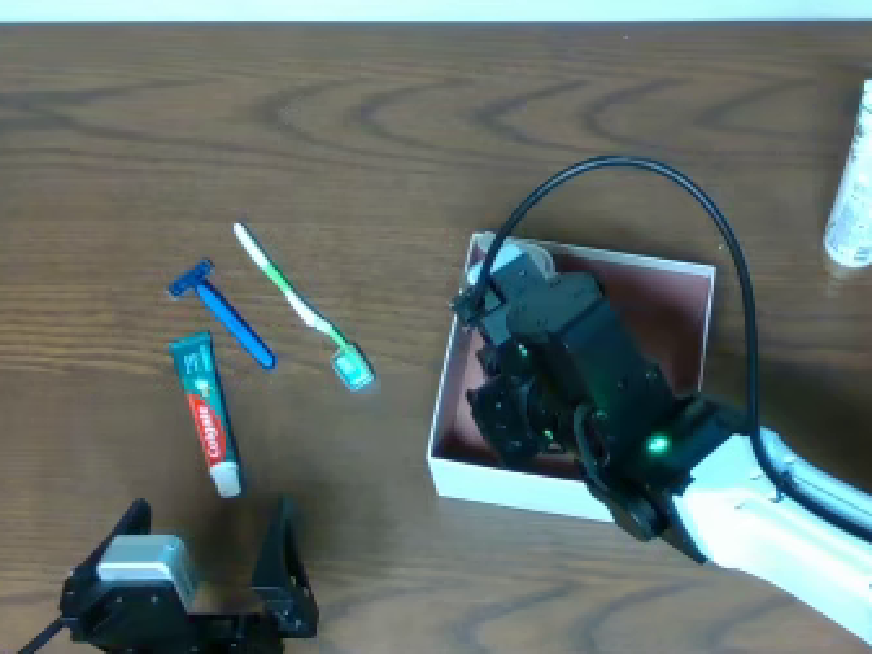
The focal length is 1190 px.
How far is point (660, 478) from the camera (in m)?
0.621
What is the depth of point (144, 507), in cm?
76.3
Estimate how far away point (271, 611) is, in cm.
70.8
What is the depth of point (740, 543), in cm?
59.3
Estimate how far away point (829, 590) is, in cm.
54.0
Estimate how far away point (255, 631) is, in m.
0.694
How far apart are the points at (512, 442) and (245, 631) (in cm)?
21.4
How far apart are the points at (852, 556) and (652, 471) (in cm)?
13.6
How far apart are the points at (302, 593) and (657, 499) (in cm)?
24.7
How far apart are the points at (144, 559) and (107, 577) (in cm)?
4.5
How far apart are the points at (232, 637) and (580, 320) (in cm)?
27.1
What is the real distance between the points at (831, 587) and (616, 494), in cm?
15.0
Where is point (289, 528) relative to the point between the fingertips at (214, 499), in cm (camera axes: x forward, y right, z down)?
-1.2, 5.1, 1.7
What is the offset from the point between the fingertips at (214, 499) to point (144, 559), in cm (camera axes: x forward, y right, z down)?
0.6, -4.7, 3.9
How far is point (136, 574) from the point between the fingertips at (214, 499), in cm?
7.0
